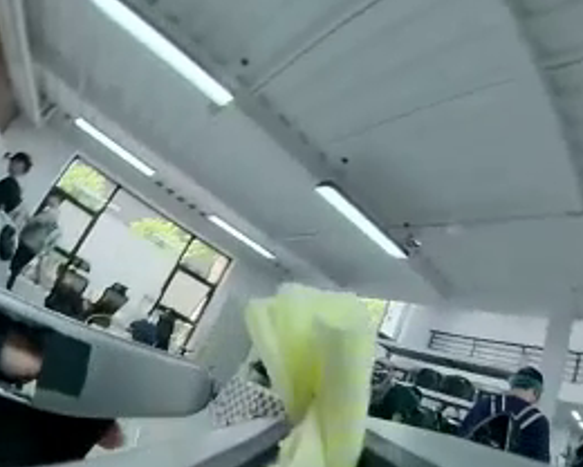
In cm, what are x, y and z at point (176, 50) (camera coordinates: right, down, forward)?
(-75.5, -117.8, 201.5)

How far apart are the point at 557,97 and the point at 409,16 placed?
90.0cm

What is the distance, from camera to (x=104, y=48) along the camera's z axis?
2.89m

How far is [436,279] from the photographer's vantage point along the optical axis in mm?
3868

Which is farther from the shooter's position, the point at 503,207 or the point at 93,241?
the point at 93,241

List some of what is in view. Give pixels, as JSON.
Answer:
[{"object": "yellow cloth", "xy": [312, 427]}]

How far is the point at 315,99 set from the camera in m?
2.41

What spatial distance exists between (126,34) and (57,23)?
42.81 inches

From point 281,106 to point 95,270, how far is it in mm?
4192

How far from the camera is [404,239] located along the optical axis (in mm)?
3445

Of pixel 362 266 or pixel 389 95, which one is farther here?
pixel 362 266

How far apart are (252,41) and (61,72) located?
9.857ft

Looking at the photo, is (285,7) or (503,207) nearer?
(285,7)

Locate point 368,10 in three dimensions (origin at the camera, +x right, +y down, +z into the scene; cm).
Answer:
(39.2, -119.6, 160.0)

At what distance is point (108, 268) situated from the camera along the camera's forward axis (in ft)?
16.86

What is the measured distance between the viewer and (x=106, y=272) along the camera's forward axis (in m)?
5.12

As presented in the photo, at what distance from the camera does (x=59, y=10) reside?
2623mm

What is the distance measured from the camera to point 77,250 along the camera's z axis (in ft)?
16.15
